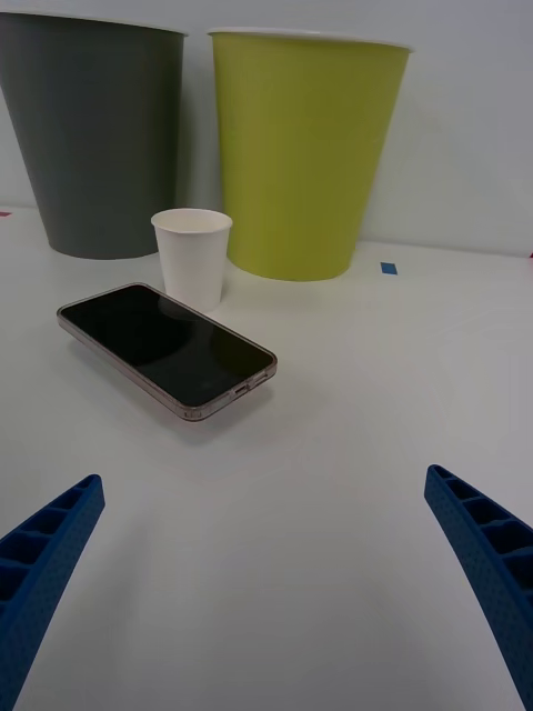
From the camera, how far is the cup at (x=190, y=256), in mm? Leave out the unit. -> 374
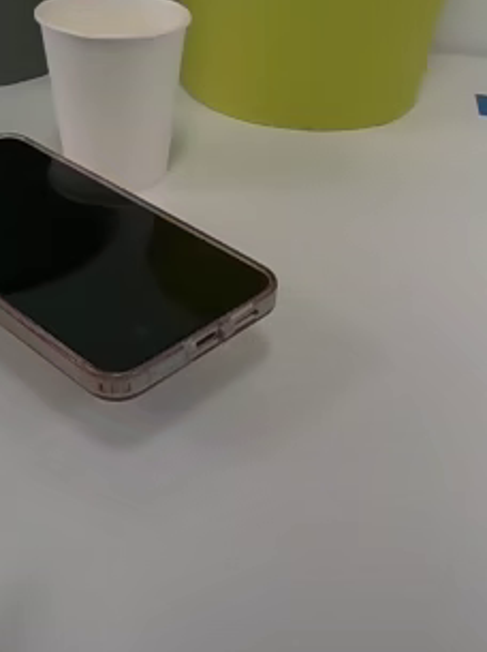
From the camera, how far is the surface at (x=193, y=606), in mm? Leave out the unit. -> 230
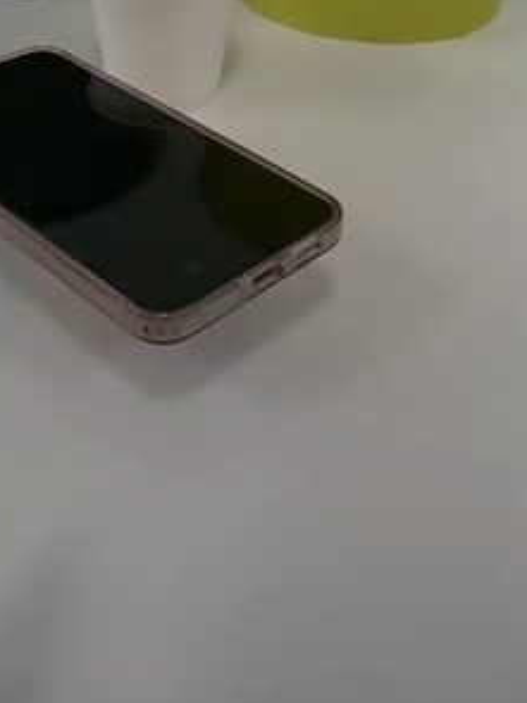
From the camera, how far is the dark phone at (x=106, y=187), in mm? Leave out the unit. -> 294
